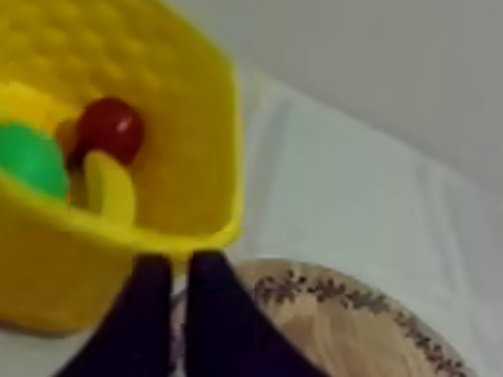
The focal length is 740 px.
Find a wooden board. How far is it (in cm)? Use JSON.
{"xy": [383, 333], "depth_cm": 50.2}
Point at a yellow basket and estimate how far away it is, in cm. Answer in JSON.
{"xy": [0, 251], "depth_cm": 33.8}
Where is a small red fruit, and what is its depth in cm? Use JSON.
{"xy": [109, 129], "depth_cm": 49.9}
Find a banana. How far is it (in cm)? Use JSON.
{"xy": [109, 190], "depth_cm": 45.8}
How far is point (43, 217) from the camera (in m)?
0.32
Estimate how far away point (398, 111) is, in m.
0.73
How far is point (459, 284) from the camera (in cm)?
60.3
